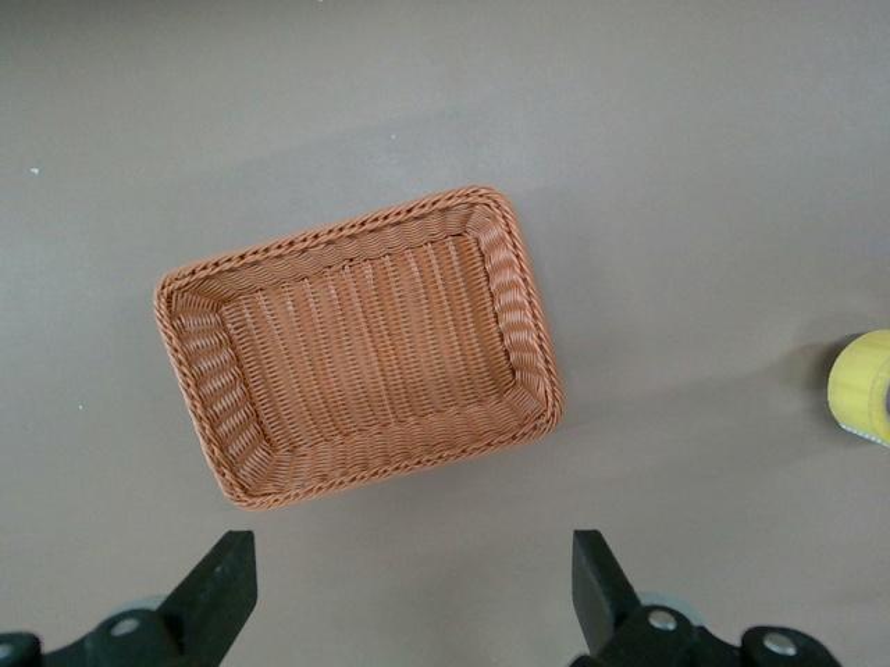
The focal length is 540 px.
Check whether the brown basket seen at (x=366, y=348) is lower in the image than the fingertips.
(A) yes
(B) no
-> (B) no
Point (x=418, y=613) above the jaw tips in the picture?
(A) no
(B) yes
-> (A) no
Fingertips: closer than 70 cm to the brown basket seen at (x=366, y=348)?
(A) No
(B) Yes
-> (B) Yes
